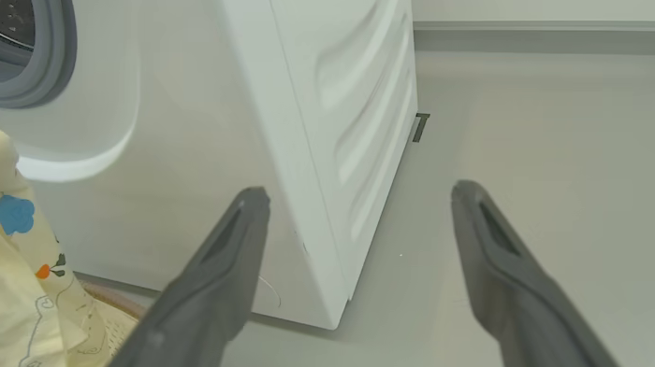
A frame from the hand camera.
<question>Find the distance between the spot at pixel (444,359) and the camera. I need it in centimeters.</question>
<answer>It's roughly 51 cm from the lens.</answer>
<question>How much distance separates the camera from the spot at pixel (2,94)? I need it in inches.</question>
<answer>It's about 18 in away.</answer>
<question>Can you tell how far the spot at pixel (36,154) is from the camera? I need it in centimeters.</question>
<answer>50 cm, roughly.</answer>
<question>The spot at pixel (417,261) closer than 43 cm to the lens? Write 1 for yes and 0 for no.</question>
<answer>0</answer>
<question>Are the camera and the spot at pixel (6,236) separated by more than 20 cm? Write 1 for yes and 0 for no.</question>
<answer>1</answer>
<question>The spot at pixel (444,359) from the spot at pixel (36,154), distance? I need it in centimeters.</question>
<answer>The distance is about 48 cm.</answer>
